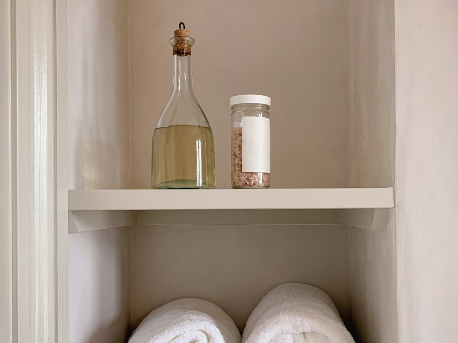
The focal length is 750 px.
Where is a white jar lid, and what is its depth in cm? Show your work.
Location: (250, 100)
Endpoints: (229, 100), (270, 99)
Apparent size = √((270 − 229)² + (100 − 99)²) = 41 px
Physical size ≈ 4.9 cm
Depth = focal length × physical size / apparent size = 750 × 4.9 / 41 = 89.6 cm
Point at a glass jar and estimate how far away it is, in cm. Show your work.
Location: (250, 141)
Endpoints: (250, 94), (250, 187)
Apparent size = 187 − 94 = 93 px
Physical size ≈ 11.2 cm
Depth = focal length × physical size / apparent size = 750 × 11.2 / 93 = 90.3 cm
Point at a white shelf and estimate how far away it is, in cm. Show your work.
Location: (228, 207)
Endpoints: (68, 207), (394, 202)
Apparent size = √((394 − 68)² + (207 − 202)²) = 326 px
Physical size ≈ 37.8 cm
Depth = focal length × physical size / apparent size = 750 × 37.8 / 326 = 87.0 cm
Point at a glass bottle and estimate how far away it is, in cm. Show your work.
Location: (182, 129)
Endpoints: (181, 23), (183, 187)
Apparent size = √((183 − 181)² + (187 − 23)²) = 164 px
Physical size ≈ 20.7 cm
Depth = focal length × physical size / apparent size = 750 × 20.7 / 164 = 94.7 cm
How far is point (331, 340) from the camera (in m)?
0.913
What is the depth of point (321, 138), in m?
1.119
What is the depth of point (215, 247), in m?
1.123
